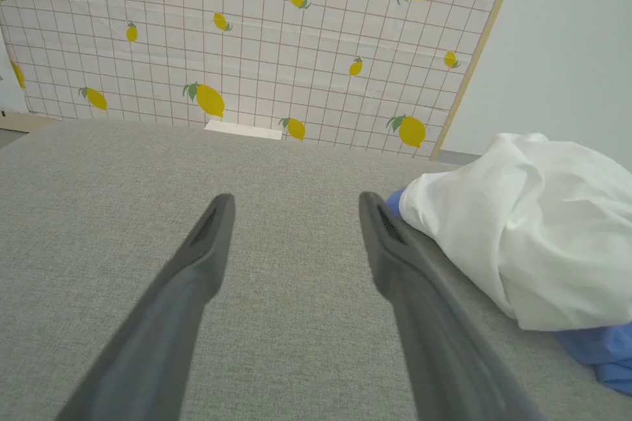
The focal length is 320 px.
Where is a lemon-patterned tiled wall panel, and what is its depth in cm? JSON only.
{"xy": [259, 43], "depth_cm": 80.2}
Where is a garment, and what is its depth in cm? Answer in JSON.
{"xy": [538, 251], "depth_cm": 18.9}
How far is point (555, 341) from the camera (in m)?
0.20
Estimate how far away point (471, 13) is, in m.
0.73
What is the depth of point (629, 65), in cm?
90.9
